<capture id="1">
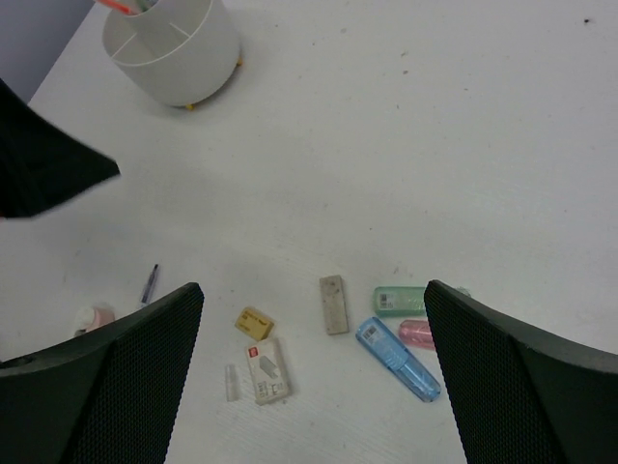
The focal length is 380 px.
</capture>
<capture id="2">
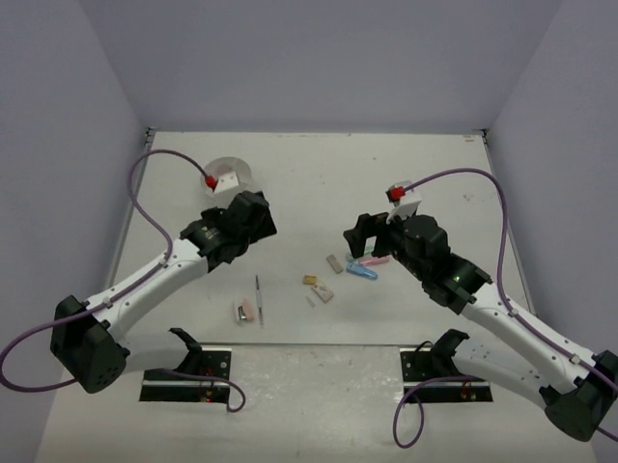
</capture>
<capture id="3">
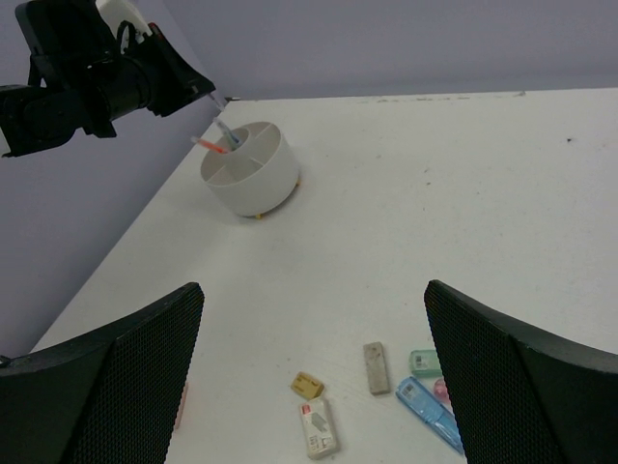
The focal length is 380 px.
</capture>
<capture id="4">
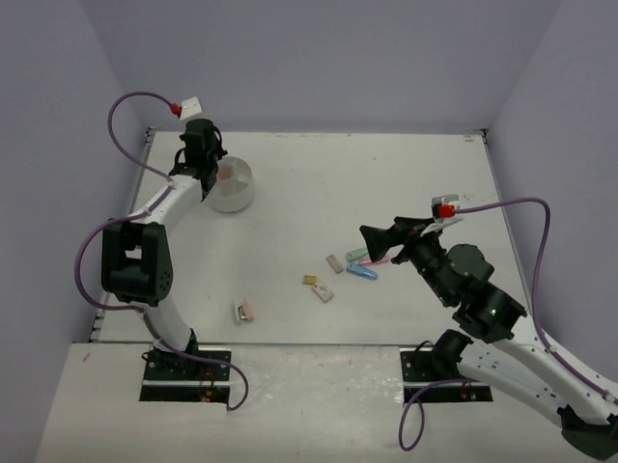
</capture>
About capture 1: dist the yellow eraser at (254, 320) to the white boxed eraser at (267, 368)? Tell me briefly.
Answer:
~1.9 inches
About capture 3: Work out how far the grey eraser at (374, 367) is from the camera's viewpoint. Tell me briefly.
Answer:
About 16.2 inches.
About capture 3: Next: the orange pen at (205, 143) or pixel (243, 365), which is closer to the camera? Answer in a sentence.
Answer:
That's pixel (243, 365).
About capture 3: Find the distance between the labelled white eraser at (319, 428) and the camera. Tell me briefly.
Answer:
Depth: 15.4 inches.
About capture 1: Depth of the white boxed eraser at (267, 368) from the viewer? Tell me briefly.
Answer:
Looks like 13.7 inches.
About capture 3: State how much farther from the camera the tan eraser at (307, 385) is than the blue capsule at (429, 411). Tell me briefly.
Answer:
2.5 inches, approximately.
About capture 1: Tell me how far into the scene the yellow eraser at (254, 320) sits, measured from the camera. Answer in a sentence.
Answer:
That's 14.6 inches.
